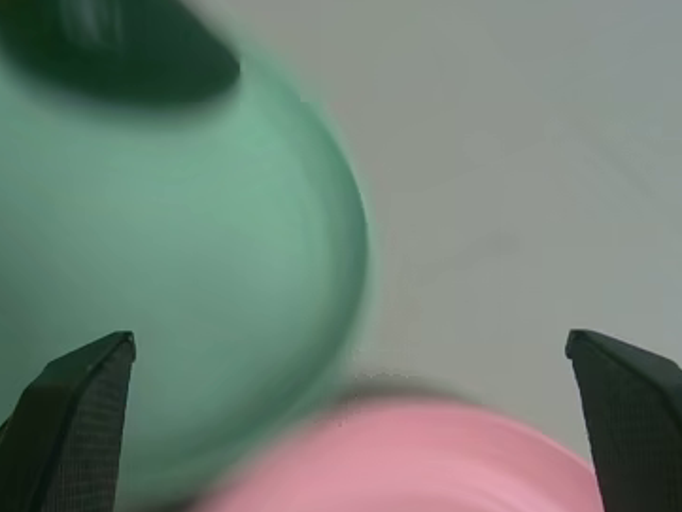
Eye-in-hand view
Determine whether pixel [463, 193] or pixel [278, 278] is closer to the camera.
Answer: pixel [278, 278]
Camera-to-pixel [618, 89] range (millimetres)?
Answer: about 414 mm
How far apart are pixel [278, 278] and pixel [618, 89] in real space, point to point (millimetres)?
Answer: about 252 mm
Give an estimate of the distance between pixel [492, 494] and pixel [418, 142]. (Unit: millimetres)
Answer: about 152 mm
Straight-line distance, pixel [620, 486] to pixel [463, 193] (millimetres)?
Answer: about 226 mm
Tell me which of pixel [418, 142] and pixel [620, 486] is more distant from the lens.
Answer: pixel [418, 142]
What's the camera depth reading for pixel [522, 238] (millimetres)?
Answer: about 327 mm
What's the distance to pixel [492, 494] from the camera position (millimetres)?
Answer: about 252 mm
